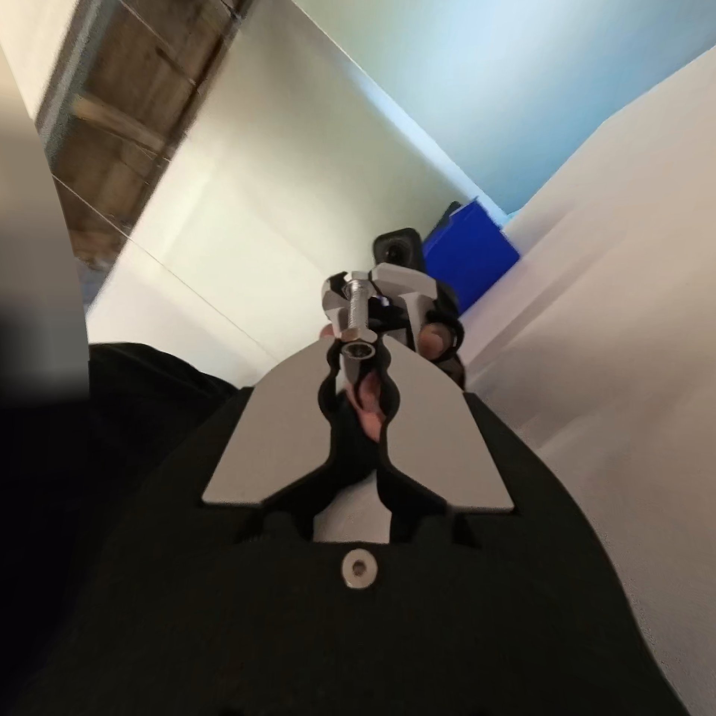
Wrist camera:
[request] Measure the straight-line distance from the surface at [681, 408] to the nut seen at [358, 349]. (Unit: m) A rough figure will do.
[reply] Approx. 0.13 m
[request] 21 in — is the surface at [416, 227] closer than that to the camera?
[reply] No
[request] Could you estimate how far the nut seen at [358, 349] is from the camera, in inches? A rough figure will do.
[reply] Approx. 5 in
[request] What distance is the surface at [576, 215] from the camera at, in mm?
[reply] Approx. 347 mm
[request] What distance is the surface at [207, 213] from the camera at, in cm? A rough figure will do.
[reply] Approx. 135 cm
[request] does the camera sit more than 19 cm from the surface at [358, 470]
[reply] Yes
